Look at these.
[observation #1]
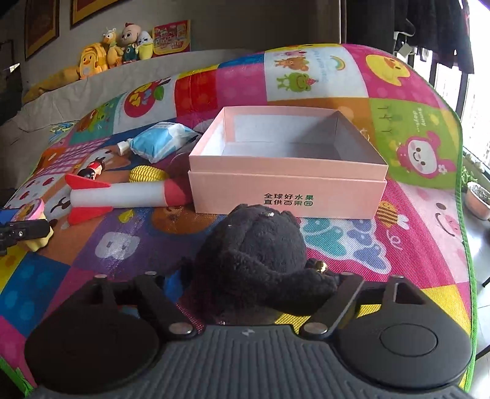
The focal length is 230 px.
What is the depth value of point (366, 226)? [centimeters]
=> 22.6
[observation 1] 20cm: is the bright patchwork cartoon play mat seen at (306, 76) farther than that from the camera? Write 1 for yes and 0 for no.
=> 1
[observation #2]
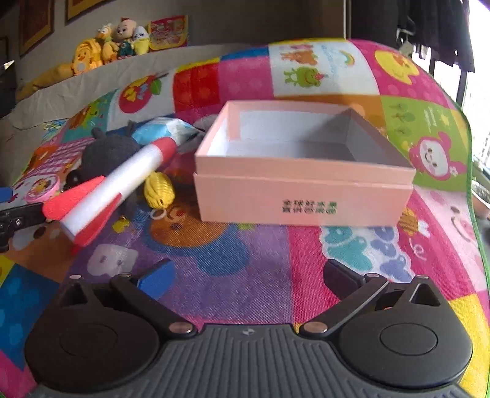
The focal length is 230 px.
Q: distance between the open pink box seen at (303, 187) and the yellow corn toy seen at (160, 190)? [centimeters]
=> 13.3
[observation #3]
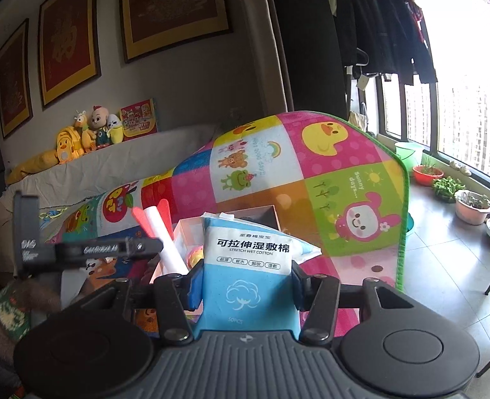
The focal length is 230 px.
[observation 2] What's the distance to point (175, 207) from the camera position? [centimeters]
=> 23.3
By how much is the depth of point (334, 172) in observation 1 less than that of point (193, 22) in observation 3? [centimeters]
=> 87.7
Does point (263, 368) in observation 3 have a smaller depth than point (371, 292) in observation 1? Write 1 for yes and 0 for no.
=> 1
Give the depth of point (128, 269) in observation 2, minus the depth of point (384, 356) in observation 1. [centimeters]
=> 12.9
